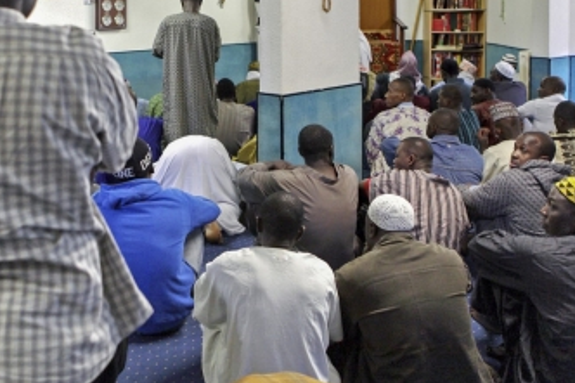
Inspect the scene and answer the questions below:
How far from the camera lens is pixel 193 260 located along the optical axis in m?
4.71

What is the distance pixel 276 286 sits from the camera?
3125 millimetres

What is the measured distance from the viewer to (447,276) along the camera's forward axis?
11.1ft

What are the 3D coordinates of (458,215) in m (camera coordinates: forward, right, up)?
(4.39, 0.74, -0.11)

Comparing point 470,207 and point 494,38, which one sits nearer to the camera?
point 470,207

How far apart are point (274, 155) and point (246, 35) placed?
544cm

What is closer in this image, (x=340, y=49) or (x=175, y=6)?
(x=340, y=49)

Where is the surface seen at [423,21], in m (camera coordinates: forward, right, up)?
(13.95, 1.87, 2.34)

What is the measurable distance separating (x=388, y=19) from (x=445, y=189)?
380 inches

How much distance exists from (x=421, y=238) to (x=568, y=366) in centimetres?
97

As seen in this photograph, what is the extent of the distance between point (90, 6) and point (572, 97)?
5.97 metres

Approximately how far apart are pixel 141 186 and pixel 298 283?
4.71 ft

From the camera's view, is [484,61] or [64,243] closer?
[64,243]

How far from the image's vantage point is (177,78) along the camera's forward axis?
7495mm

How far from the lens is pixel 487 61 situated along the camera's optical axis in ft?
46.5

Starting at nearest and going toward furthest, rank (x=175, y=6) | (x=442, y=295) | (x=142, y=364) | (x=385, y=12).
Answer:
(x=442, y=295) → (x=142, y=364) → (x=175, y=6) → (x=385, y=12)

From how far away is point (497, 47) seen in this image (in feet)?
45.6

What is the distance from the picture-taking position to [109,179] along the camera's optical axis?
4457 mm

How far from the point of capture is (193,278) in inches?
178

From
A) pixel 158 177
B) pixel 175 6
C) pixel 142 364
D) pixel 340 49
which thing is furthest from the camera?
pixel 175 6

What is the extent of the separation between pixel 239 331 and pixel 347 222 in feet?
5.53

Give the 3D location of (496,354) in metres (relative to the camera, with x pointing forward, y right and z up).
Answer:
(4.17, 0.85, -0.67)

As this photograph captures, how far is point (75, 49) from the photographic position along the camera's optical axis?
1423mm
